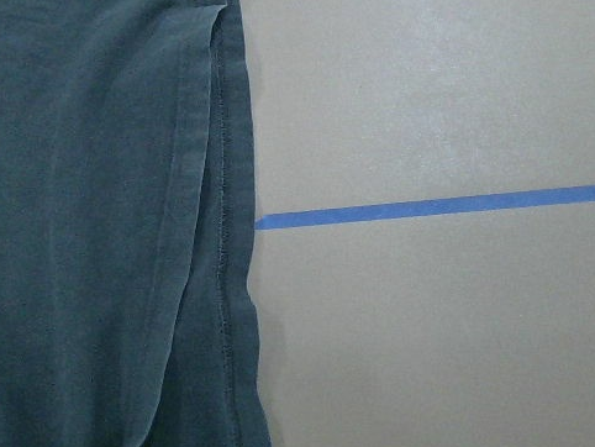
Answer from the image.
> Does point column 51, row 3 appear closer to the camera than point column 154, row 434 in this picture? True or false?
false
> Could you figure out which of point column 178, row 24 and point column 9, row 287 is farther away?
point column 178, row 24
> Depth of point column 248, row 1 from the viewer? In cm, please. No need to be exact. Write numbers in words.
forty-three centimetres
